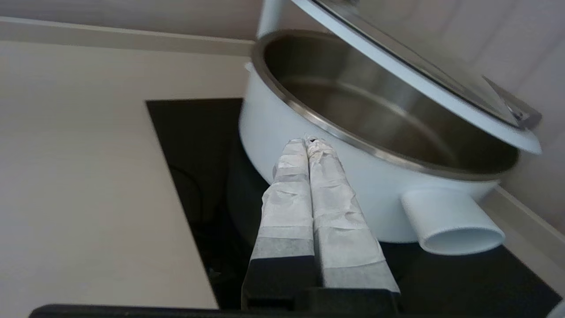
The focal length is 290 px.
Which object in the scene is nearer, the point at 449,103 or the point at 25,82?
the point at 449,103

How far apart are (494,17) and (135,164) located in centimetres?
52.0

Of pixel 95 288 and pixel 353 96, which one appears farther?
pixel 353 96

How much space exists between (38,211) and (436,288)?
378mm

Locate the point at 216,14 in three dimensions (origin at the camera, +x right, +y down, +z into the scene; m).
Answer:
(-0.139, -0.300, 0.584)

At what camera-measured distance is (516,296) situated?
1.031 feet

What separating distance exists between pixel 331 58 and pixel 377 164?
0.240 m

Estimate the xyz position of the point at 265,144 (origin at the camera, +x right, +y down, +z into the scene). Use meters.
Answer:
(-0.020, -0.018, 0.313)

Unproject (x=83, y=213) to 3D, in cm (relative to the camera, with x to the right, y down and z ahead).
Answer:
(-17.2, 4.6, 24.2)

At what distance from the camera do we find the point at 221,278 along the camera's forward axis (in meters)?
0.233

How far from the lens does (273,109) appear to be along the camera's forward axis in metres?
0.287

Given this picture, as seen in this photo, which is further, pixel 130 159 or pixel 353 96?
pixel 353 96

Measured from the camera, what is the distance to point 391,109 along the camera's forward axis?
44.8 cm

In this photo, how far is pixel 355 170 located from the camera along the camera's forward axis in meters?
0.274

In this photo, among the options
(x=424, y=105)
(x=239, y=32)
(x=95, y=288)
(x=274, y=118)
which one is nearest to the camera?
(x=95, y=288)

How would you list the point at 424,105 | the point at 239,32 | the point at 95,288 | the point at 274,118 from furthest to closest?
the point at 239,32, the point at 424,105, the point at 274,118, the point at 95,288

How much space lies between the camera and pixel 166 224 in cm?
25.6

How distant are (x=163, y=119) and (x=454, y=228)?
350mm

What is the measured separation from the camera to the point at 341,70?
452 mm

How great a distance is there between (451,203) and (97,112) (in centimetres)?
40.7

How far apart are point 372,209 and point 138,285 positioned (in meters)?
0.220

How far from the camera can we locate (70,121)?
1.063 feet

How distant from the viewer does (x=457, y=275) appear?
0.314 m
